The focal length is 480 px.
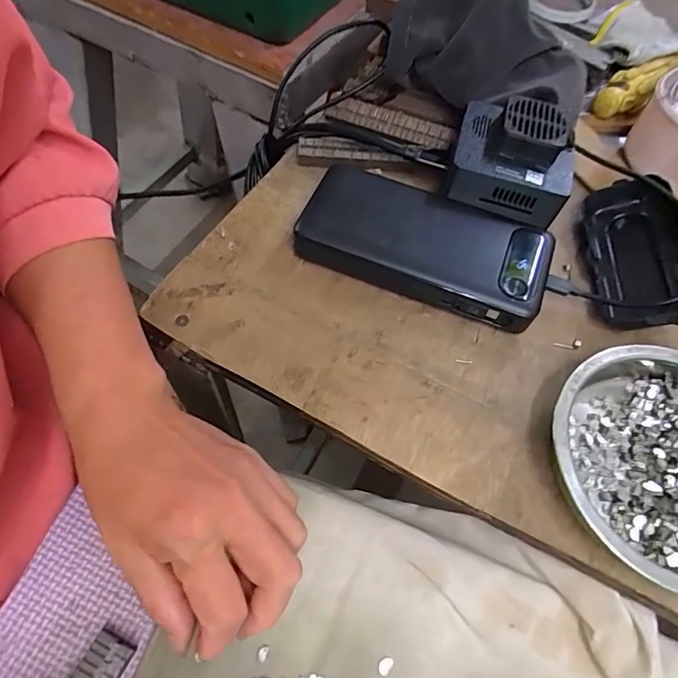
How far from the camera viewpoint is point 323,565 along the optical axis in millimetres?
251

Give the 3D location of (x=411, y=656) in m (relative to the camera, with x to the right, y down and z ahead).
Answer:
(0.035, 0.154, 0.233)

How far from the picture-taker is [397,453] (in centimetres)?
25.3

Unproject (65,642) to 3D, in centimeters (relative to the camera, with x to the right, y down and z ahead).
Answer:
(-13.0, 14.4, 22.7)

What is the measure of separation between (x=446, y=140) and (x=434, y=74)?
0.154 ft

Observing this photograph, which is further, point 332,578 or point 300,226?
point 300,226

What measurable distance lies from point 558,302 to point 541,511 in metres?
0.13

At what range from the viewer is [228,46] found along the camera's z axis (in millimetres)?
472

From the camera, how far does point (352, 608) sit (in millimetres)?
240

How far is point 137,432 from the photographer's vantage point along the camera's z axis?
216 mm

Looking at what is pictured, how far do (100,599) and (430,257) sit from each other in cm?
25.4

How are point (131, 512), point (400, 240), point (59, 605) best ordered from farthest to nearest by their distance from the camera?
1. point (400, 240)
2. point (59, 605)
3. point (131, 512)

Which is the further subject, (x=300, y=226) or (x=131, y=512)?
(x=300, y=226)

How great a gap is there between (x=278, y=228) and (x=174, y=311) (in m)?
0.09

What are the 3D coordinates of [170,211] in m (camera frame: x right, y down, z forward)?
(-0.479, -0.363, 1.357)

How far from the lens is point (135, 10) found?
0.51 metres

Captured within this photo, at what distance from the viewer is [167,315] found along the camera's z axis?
0.933ft

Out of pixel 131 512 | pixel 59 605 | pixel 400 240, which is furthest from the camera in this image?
pixel 400 240

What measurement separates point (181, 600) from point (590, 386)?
24.2cm

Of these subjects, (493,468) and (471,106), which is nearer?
(493,468)

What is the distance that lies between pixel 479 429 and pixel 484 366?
39 mm

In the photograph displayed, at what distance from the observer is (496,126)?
0.31m

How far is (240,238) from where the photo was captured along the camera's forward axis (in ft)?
1.04
